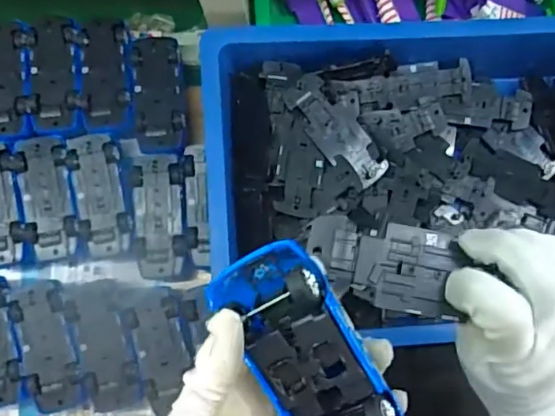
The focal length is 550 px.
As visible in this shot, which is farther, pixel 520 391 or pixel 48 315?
pixel 48 315

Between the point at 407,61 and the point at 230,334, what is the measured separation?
1.445 ft

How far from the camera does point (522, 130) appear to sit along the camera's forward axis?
59.3cm

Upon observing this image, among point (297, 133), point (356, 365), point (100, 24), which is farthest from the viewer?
point (100, 24)

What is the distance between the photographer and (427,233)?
0.303 m

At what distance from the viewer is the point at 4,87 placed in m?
0.632

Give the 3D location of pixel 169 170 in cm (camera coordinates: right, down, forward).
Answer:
(-10.9, -3.8, 59.6)

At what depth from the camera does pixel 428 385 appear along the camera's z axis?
0.510 m

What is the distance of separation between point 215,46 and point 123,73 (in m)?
0.134

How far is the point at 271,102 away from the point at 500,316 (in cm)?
37.7

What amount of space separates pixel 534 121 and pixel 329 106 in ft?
0.792

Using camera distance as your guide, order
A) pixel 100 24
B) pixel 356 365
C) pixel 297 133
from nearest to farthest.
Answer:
1. pixel 356 365
2. pixel 297 133
3. pixel 100 24

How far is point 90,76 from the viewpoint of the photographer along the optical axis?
2.074 feet

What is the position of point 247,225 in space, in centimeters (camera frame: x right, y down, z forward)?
(-2.7, 1.8, 55.1)

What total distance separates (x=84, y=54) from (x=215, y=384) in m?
0.494

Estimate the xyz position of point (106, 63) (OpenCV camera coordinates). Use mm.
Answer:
(-179, -154, 634)

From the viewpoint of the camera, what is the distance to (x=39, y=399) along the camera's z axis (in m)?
0.576

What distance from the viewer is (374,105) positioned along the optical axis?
1.976ft

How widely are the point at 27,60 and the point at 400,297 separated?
0.516m

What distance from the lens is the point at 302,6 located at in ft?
2.147

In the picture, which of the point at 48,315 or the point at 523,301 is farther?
the point at 48,315

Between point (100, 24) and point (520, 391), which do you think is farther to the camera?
point (100, 24)

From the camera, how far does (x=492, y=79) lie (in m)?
0.627
